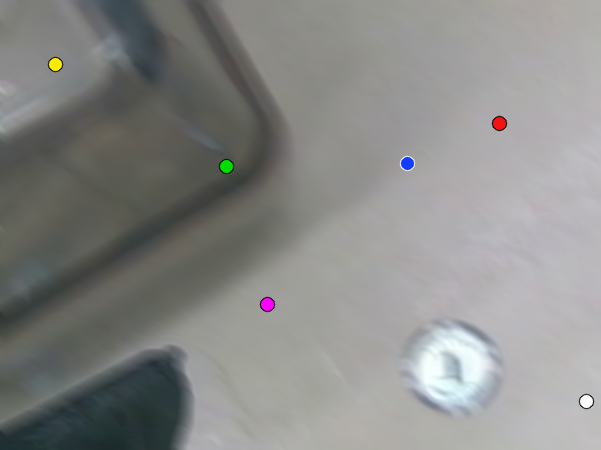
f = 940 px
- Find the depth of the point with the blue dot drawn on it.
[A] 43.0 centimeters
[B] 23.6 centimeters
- [A]
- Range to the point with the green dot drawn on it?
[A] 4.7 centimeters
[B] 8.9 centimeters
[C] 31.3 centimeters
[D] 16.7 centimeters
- [C]
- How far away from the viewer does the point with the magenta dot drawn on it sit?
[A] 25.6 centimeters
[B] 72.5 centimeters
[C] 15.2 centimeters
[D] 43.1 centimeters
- [D]
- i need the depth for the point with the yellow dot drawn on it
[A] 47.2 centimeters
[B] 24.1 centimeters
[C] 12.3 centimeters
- [B]
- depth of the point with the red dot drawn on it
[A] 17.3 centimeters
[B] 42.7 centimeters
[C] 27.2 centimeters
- [B]
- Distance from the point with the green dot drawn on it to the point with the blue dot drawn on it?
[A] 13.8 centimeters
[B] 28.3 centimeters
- [A]
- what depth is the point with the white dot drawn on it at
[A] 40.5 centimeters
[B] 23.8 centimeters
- [A]
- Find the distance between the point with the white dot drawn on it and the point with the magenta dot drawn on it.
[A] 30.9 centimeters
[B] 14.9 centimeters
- [B]
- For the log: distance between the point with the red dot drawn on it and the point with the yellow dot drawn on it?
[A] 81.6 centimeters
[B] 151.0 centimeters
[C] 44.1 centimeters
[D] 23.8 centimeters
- [D]
